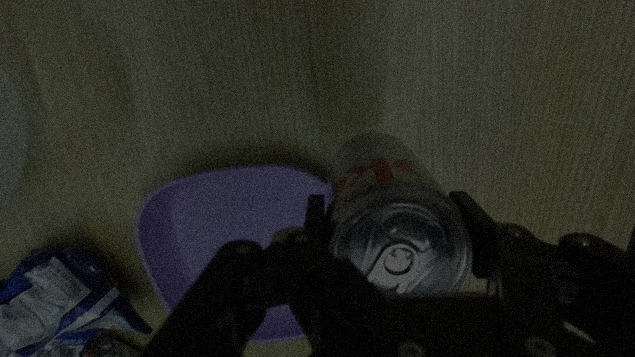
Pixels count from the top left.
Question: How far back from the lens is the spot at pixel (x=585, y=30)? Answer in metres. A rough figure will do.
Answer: about 0.26 meters

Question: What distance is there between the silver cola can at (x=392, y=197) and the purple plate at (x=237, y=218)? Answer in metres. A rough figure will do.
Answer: about 0.22 meters

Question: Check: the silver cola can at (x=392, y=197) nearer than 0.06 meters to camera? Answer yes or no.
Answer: no

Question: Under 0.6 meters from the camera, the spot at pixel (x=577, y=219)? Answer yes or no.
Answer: yes

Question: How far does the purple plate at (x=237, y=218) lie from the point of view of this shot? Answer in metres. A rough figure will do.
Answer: about 0.33 meters

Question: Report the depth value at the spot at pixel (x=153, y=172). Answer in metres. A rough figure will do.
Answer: about 0.31 meters

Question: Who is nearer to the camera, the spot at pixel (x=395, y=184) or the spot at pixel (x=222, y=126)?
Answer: the spot at pixel (x=395, y=184)

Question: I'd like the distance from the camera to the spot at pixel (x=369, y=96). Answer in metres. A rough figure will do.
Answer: about 0.28 meters

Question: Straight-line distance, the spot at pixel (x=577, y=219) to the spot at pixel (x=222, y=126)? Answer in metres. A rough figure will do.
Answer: about 0.32 meters

